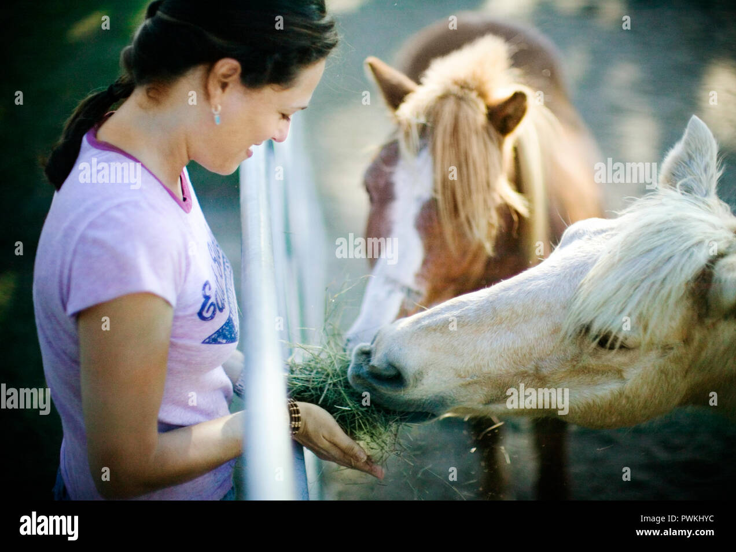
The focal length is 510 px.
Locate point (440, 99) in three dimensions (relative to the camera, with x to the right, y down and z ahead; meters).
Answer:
(0.22, -0.53, 1.52)

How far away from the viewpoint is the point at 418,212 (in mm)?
1497

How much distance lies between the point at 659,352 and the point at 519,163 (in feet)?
2.45

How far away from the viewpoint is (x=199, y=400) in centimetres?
96

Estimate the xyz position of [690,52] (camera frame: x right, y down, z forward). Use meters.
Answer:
(1.01, -0.70, 1.60)

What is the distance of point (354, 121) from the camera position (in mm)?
1952

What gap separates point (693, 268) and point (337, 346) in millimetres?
895

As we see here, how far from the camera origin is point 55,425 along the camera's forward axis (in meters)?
1.99

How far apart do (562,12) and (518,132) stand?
44 centimetres

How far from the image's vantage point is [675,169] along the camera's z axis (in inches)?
52.5

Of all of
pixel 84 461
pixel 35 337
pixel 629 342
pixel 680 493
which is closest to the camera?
pixel 84 461

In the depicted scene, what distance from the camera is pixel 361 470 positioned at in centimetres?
114

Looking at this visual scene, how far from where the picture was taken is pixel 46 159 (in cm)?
101

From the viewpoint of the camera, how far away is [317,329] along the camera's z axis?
1.57 metres

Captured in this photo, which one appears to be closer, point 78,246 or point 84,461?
point 78,246

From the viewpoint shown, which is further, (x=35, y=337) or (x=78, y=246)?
(x=35, y=337)

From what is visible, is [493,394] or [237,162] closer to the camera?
[237,162]

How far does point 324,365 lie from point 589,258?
0.69 meters

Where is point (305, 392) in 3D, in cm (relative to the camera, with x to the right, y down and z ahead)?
(-16, 29, 127)

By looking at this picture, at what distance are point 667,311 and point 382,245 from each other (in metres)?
0.75

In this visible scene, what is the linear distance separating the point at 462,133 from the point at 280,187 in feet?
1.94

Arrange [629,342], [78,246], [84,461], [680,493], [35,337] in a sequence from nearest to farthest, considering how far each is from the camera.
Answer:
[78,246], [84,461], [629,342], [680,493], [35,337]
